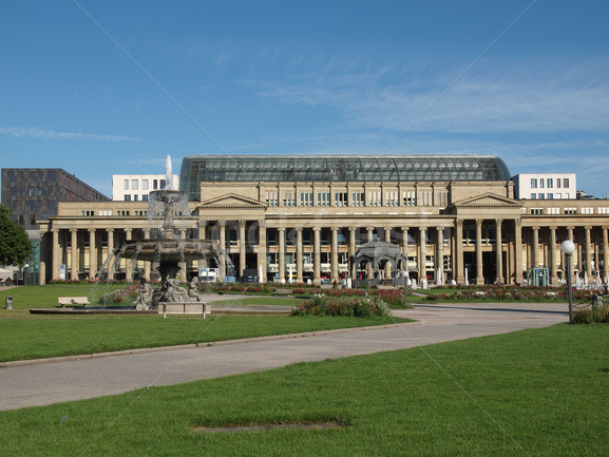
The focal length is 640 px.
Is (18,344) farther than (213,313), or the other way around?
(213,313)

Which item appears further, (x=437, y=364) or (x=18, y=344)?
(x=18, y=344)

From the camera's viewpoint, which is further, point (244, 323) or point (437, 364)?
point (244, 323)

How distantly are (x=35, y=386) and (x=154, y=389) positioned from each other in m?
2.86

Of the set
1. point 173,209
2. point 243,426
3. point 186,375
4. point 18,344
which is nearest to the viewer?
point 243,426

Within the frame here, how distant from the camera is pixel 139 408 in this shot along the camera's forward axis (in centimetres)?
1020

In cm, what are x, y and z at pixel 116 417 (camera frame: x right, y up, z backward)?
(-284, -285, -957)

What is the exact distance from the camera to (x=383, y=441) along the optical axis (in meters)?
8.08

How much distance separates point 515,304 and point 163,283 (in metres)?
27.0

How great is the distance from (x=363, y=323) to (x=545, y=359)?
43.1 feet

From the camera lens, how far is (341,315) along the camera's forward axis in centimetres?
3241

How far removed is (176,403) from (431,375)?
208 inches

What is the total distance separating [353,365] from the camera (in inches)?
582

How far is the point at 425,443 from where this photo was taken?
7954 mm

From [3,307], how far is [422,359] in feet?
108

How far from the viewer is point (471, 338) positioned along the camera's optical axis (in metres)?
21.6

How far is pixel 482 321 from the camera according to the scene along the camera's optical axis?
3112 centimetres

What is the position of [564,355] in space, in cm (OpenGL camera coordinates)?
(651, -318, -1592)

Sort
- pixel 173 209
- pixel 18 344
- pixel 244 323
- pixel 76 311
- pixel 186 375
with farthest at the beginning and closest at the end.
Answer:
pixel 173 209 → pixel 76 311 → pixel 244 323 → pixel 18 344 → pixel 186 375

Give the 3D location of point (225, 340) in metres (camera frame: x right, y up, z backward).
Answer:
(-2.61, -3.69, -20.94)

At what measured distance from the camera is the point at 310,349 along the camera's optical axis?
18870mm

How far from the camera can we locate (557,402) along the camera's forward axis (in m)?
10.1

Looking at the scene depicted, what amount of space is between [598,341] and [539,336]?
2.34m
